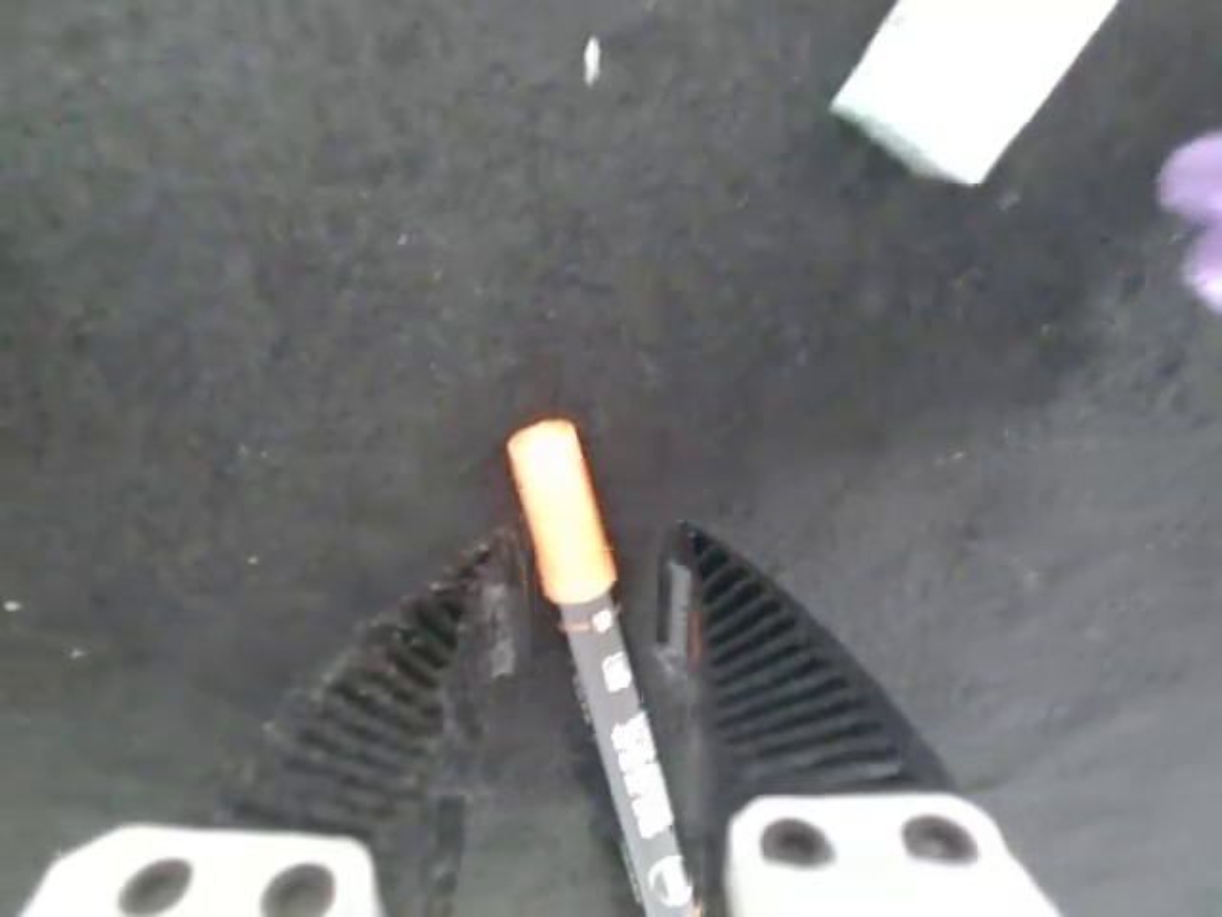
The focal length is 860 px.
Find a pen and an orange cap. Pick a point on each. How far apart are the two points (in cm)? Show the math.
Pen: pixel (615, 726), depth ≈ 13.6 cm
Orange cap: pixel (558, 505), depth ≈ 12.5 cm
Offset across the image ≈ 3.6 cm
Depth offset = 13.6 - 12.5 = 1.1 cm
Total distance = √(offset across the image² + depth offset²) = √(3.6² + 1.1²) = 3.8 cm
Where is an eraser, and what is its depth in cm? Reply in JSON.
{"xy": [972, 79], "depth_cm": 9.8}
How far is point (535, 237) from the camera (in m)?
0.12
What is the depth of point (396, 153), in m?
0.11
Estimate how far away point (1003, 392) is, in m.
0.14
